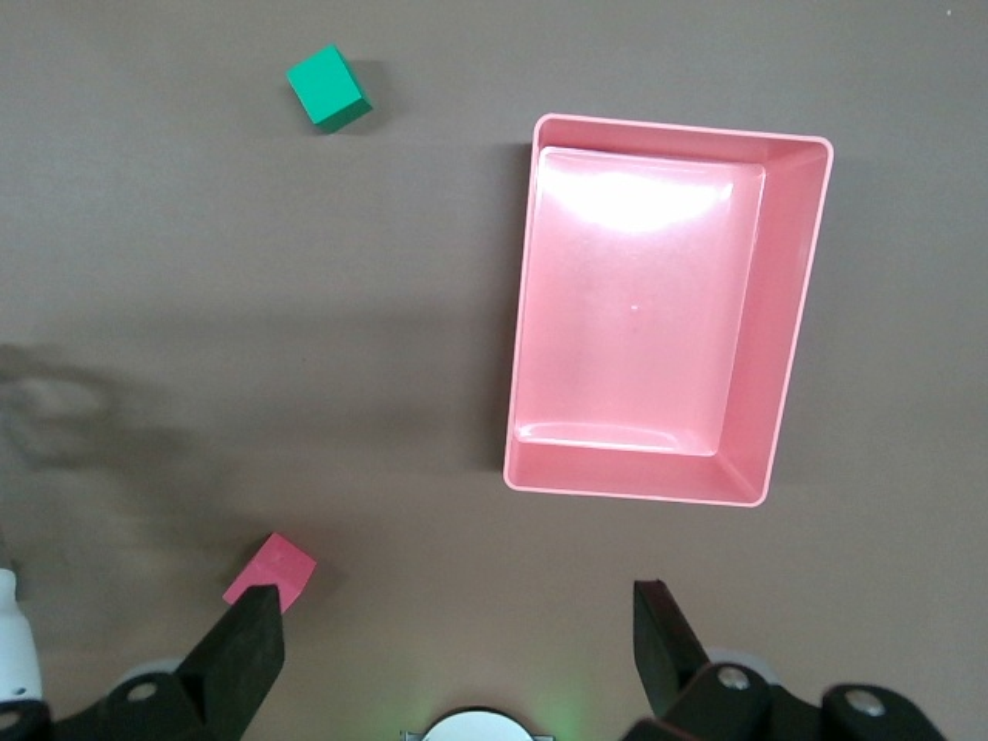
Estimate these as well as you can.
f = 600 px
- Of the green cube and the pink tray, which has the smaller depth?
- Going with the green cube.
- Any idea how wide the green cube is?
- Approximately 5.2 centimetres.
